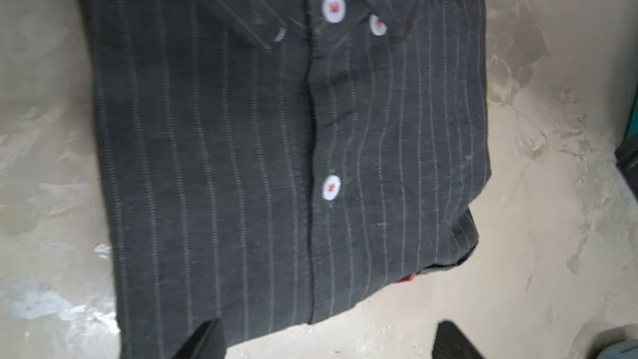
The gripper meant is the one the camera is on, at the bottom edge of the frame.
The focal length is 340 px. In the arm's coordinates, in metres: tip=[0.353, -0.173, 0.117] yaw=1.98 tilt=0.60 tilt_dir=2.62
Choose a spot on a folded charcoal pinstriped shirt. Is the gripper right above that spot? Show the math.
Folded charcoal pinstriped shirt: pixel (262, 117)
Spot straight below the gripper: (258, 258)
Error right in the image ≈ 0.004 m
Error up in the image ≈ 0.057 m
Image right, in the arm's axes = (cos(yaw), sin(yaw)) = (cos(1.98), sin(1.98)) = (-0.398, 0.917)
Image up, in the arm's axes = (-sin(yaw), cos(yaw)) = (-0.917, -0.398)
Move = error right × image right + error up × image up = 0.004 × (-0.398, 0.917) + 0.057 × (-0.917, -0.398) = (-0.054, -0.019) m
New position = tip + move = (0.353, -0.173) + (-0.054, -0.019) = (0.299, -0.192) m
Length of the move = √((-0.054)² + (-0.019)²) = 0.057 m
Lined up (within 0.02 m)? 0.057 ≥ 0.02, so no
